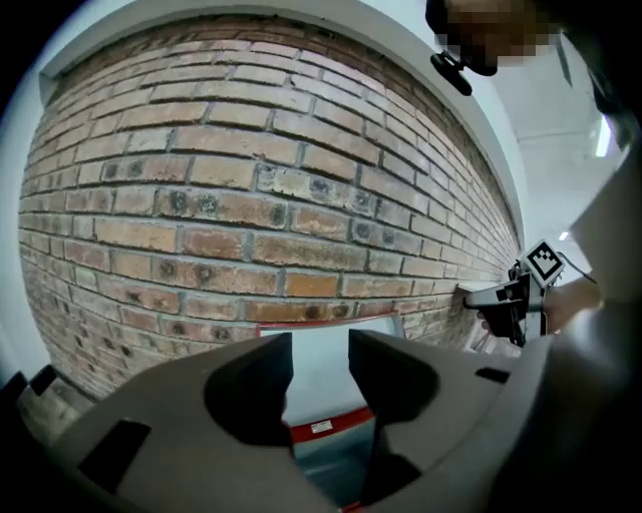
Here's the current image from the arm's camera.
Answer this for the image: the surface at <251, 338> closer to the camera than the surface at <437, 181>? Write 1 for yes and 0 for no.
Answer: 1
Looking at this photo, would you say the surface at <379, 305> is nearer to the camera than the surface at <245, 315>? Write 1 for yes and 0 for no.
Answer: 0
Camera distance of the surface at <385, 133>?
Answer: 28.5cm.
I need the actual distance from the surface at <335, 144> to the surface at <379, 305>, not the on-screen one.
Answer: 37.6cm.
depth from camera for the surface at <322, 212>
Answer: 27.0cm.
